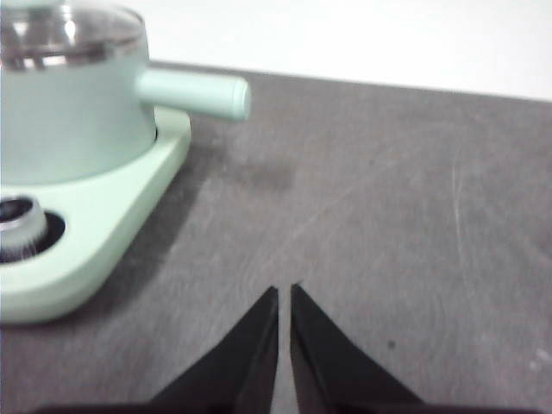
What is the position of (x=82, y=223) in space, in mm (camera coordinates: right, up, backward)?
(-128, -12, -249)

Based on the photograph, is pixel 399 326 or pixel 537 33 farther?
pixel 537 33

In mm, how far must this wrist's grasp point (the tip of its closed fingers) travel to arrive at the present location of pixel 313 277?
182

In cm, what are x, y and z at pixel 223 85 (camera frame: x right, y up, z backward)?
(-4.3, 8.8, -28.6)

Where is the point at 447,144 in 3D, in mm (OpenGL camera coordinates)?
(216, 81, -514)

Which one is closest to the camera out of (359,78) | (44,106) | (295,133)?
(44,106)

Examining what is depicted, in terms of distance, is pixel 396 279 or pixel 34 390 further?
pixel 396 279

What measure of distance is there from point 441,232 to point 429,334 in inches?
4.78

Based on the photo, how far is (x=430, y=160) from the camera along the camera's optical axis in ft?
1.55

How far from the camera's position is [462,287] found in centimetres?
30.4

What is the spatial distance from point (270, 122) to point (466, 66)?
1.220 feet

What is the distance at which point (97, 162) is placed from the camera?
287mm

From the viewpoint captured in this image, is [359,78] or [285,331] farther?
[359,78]

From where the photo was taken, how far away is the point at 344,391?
0.226 ft

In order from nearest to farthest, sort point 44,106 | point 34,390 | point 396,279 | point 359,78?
1. point 34,390
2. point 44,106
3. point 396,279
4. point 359,78

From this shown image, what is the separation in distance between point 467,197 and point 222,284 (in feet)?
0.91

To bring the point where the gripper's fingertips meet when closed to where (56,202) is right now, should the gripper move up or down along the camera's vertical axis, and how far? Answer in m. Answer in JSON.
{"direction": "up", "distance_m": 0.032}

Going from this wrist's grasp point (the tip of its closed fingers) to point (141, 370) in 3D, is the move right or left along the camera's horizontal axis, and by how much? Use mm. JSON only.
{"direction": "left", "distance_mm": 85}

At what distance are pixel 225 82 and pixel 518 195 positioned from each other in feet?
1.10

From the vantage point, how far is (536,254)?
0.34 m

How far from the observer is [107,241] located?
0.794ft

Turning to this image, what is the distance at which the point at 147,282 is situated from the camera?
0.28 metres

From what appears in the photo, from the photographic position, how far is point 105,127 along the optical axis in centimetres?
27.9

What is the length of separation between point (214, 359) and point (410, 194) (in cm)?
36.4

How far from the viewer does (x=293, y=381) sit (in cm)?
23.2

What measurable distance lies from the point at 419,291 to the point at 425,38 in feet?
1.66

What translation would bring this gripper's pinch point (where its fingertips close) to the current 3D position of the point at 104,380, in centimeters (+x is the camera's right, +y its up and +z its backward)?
(-10.3, -7.1, -10.1)
